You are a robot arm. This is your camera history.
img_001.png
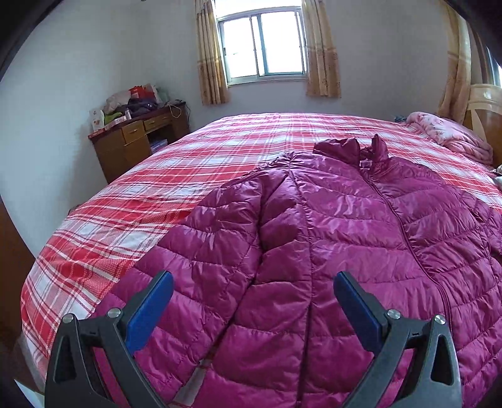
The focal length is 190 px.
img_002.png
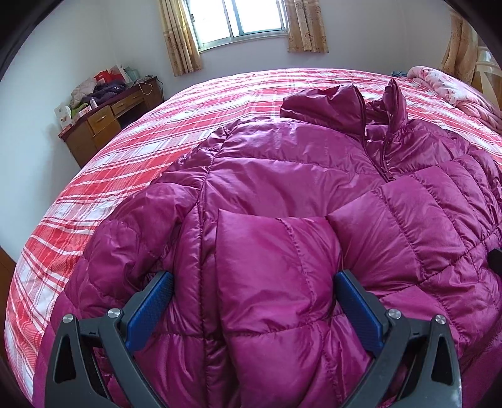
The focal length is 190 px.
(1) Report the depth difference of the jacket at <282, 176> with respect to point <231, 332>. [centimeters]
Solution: 6
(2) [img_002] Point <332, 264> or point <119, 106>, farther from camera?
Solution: point <119, 106>
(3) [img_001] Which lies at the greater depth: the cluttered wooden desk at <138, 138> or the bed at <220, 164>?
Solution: cluttered wooden desk
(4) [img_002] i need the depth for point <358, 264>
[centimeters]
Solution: 10
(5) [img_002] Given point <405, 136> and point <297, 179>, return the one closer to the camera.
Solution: point <297, 179>
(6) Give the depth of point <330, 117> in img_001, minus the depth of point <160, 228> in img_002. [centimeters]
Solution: 94
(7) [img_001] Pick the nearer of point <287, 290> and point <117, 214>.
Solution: point <287, 290>
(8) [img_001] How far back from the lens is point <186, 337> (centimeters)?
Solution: 15
